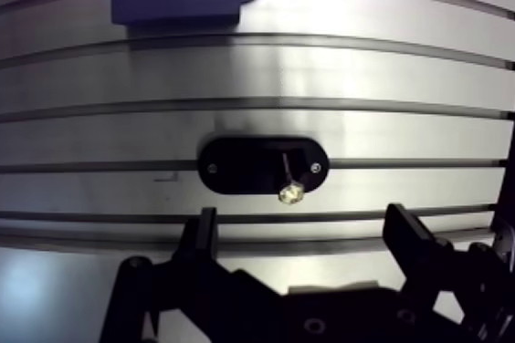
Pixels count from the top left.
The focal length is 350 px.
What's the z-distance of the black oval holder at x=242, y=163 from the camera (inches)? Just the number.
10.6
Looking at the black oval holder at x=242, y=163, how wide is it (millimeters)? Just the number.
44
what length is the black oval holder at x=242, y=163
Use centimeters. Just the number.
10.4
